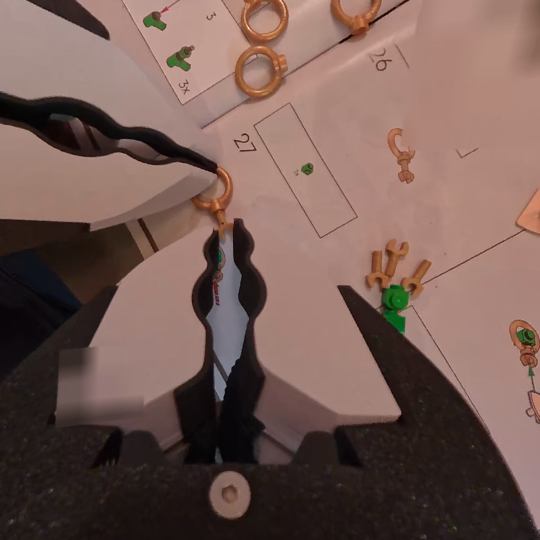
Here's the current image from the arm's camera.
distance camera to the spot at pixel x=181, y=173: 0.121 m
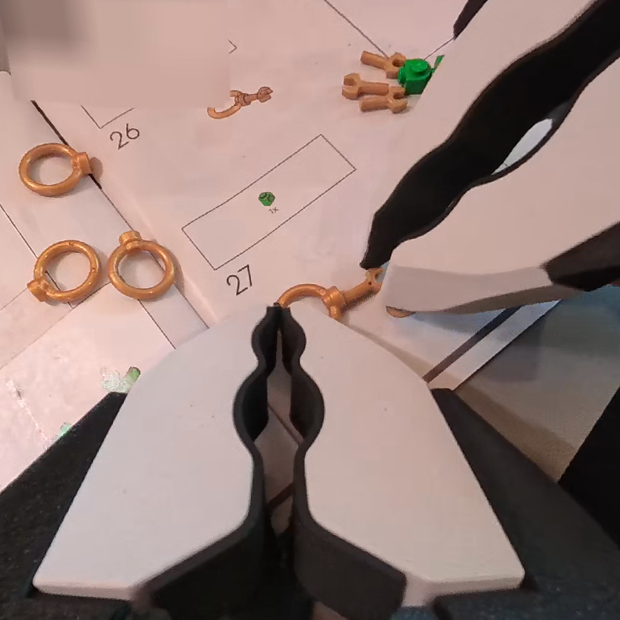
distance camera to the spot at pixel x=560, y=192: 0.095 m
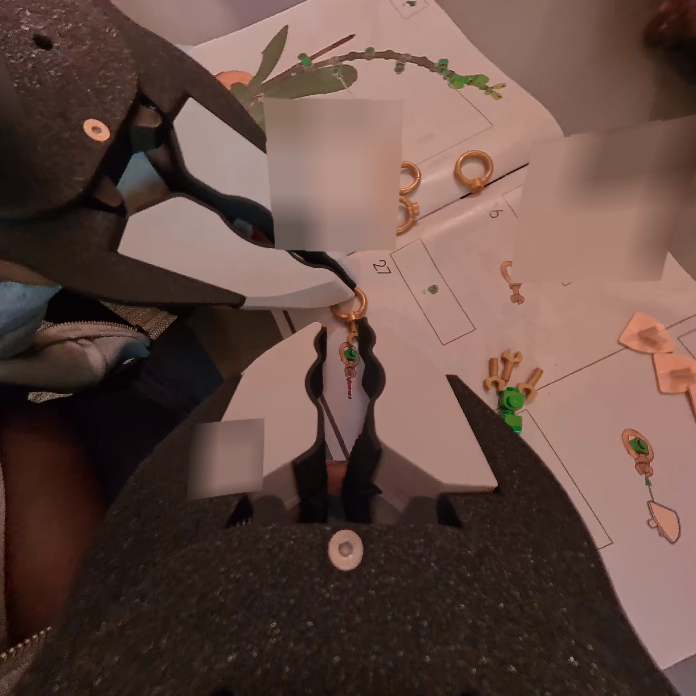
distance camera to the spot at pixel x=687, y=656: 0.099 m
